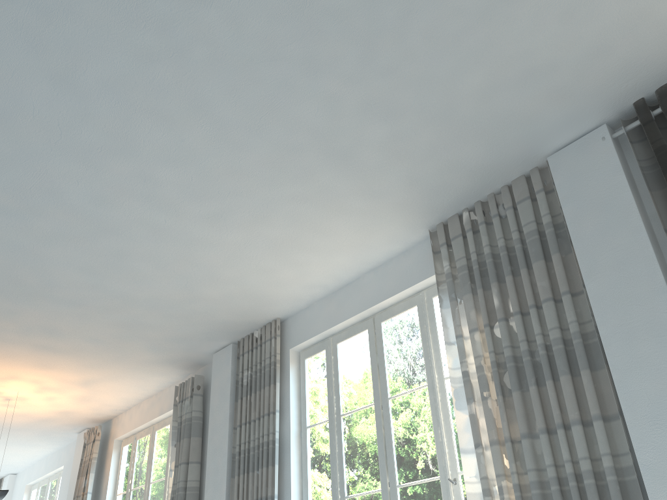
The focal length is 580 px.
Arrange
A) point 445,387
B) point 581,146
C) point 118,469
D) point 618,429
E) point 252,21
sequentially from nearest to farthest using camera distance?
point 252,21 → point 618,429 → point 581,146 → point 445,387 → point 118,469

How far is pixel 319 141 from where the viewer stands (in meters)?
3.29

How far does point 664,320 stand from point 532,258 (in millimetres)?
844

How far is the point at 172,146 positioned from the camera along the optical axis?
3.27 metres

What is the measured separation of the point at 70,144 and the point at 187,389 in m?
3.56

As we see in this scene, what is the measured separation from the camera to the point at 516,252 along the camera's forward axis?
138 inches

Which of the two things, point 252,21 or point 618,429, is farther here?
point 618,429

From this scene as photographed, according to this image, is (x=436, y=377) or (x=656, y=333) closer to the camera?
(x=656, y=333)

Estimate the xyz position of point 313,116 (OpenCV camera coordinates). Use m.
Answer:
(-0.11, -0.76, 3.11)

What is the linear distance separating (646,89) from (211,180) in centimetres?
249

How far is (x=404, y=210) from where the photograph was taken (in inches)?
155

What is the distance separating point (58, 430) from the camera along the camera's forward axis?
8.43 meters

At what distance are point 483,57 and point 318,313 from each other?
9.14ft

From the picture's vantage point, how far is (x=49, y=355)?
19.3 feet

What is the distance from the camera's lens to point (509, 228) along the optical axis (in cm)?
368

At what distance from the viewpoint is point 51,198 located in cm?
363

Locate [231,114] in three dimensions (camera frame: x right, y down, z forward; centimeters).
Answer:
(-54, -76, 308)

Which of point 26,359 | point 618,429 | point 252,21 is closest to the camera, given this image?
point 252,21

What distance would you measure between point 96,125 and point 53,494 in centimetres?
841

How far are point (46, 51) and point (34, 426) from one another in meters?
7.10

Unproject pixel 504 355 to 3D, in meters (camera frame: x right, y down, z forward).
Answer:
(1.01, 0.58, 3.42)

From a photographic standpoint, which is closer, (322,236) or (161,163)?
(161,163)

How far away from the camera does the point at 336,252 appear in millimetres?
4375
